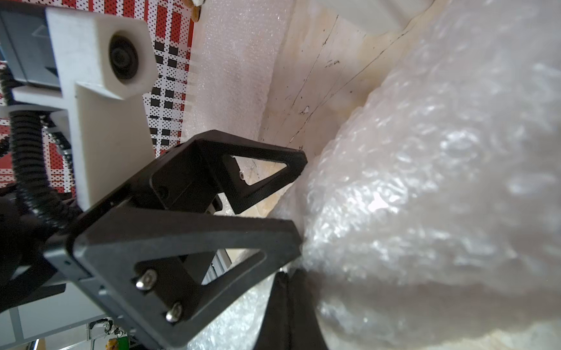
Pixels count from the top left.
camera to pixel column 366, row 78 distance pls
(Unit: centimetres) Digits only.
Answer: 15.7
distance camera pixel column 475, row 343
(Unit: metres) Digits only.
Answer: 0.110
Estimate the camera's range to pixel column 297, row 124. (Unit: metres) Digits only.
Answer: 0.219
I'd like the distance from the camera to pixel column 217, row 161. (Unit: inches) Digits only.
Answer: 6.5
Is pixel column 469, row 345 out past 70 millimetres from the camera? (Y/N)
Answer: Y
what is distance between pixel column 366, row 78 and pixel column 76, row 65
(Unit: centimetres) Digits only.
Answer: 16.4
